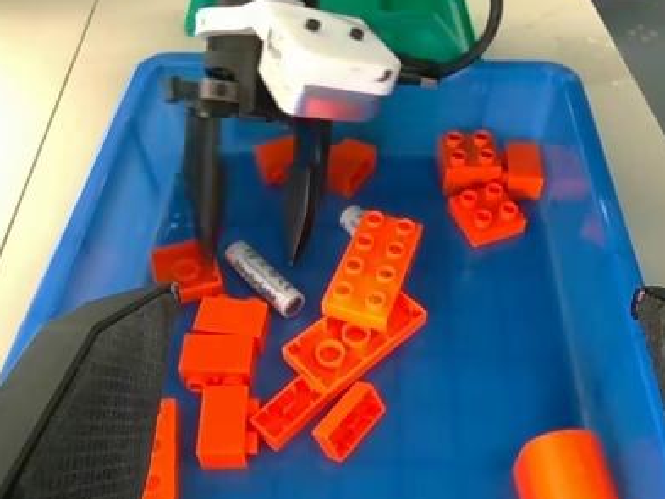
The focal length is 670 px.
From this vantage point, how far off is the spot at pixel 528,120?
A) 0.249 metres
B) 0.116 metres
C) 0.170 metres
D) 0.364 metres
D) 0.364 metres
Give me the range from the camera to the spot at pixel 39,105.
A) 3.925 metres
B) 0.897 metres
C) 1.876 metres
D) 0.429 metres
D) 0.429 metres
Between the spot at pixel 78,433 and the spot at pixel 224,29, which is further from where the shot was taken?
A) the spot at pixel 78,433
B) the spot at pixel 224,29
B) the spot at pixel 224,29
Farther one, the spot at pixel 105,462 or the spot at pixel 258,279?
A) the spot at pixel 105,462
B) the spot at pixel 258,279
B) the spot at pixel 258,279
